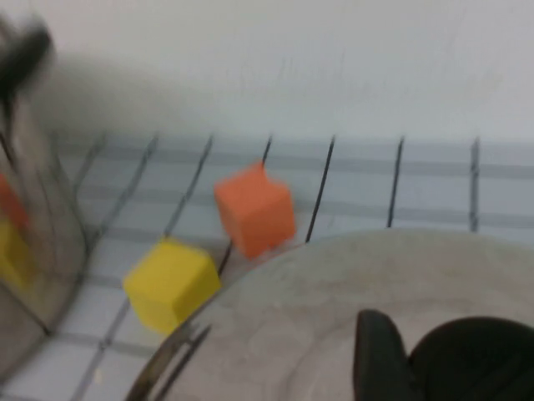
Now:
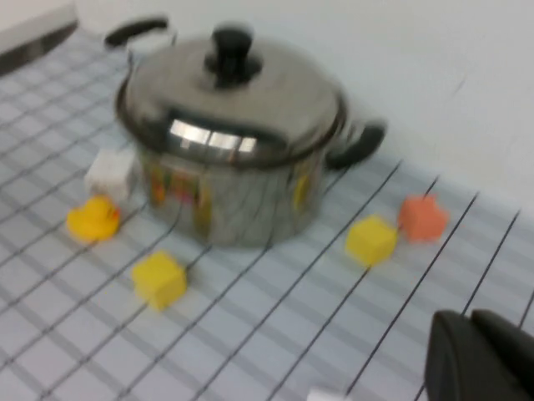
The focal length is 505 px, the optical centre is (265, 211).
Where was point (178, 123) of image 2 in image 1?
out of view
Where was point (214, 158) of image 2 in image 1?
out of view
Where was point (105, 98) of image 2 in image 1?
out of view
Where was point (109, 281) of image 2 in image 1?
out of view
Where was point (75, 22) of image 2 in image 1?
out of view
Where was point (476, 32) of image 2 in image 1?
out of view
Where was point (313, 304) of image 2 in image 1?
out of view
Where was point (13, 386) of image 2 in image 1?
out of view
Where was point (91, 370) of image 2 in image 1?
out of view
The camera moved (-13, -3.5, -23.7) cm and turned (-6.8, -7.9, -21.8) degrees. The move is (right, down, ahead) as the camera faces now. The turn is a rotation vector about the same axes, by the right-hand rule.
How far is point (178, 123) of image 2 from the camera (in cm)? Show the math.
In image 1: out of view, so can't triangulate
Depth by eye ≈ 43.4 cm
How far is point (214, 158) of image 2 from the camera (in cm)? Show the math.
In image 1: out of view, so can't triangulate
Depth by eye ≈ 43.0 cm
